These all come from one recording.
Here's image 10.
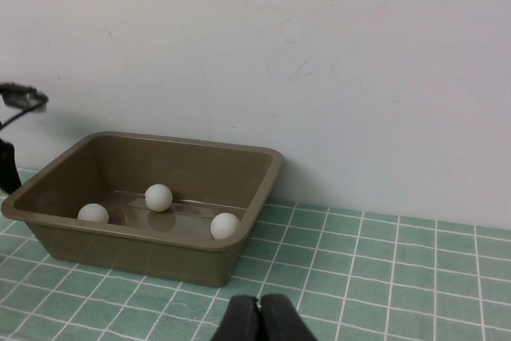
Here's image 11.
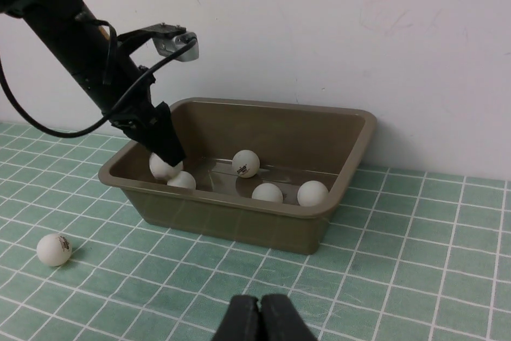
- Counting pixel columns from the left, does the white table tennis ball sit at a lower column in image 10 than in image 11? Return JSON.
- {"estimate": "no"}
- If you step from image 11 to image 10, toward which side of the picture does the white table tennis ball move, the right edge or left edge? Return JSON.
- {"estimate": "right edge"}
